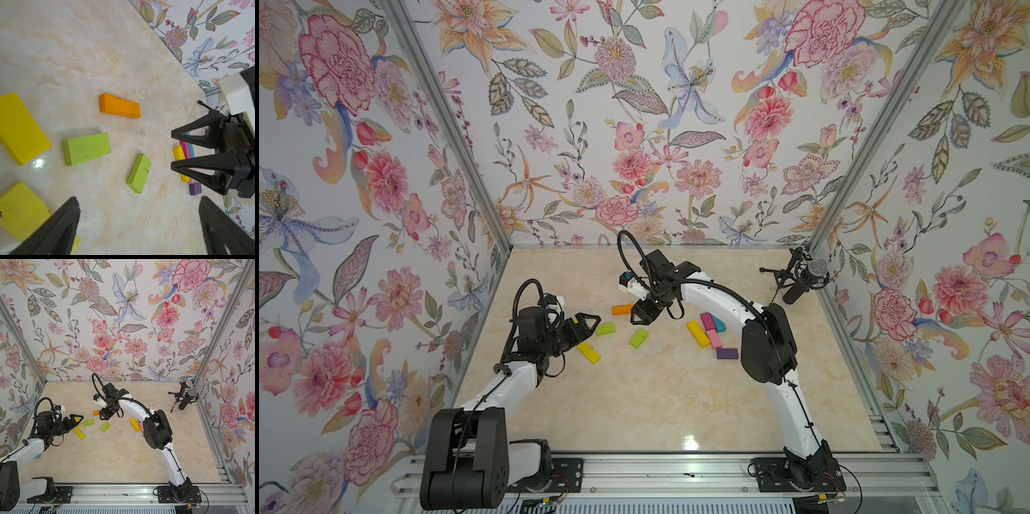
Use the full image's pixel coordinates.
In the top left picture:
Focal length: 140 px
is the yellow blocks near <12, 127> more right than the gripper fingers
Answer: No.
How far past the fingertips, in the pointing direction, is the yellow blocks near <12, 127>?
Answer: 5.4 cm.
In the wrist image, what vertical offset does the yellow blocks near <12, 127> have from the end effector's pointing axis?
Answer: Up: 2.6 cm.
